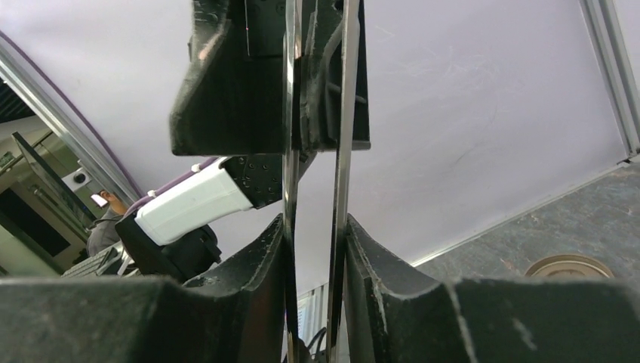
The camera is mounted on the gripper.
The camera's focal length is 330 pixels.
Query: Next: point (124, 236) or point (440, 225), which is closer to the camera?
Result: Point (124, 236)
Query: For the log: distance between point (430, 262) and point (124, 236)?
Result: Approximately 589 mm
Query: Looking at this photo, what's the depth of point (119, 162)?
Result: Approximately 758 mm
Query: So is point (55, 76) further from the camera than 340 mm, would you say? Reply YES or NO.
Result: YES
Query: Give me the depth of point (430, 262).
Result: Approximately 716 mm
